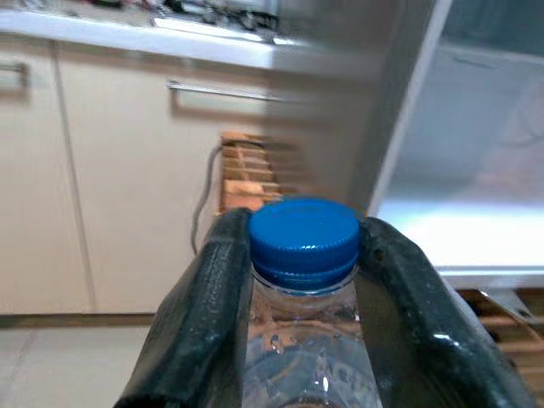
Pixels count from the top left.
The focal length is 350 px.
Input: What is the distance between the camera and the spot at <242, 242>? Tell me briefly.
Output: 7.7cm.
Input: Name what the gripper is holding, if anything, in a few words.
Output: A clear bottle with a blue cap
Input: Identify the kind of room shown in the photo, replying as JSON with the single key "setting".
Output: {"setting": "kitchen"}
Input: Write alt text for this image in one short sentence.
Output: A black gripper holds a clear plastic bottle with a blue cap in front of cream cabinets.
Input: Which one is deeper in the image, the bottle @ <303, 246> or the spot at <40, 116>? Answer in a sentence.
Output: I'd go with the spot at <40, 116>.
